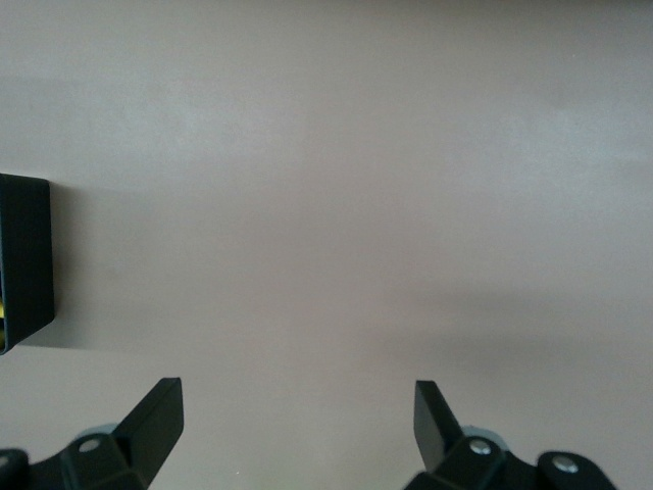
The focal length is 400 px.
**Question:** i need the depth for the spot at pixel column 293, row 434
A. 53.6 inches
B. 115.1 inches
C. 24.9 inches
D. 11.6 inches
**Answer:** C

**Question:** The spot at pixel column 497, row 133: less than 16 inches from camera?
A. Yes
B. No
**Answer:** B

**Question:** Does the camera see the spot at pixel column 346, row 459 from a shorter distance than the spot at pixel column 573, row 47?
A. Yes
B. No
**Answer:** B

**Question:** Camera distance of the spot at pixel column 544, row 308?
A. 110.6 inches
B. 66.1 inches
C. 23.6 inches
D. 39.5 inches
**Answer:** C

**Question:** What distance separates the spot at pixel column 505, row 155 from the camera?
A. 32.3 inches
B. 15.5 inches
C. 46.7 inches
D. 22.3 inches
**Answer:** D

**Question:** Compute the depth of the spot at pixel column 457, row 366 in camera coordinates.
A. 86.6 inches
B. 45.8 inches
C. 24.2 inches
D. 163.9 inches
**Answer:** C

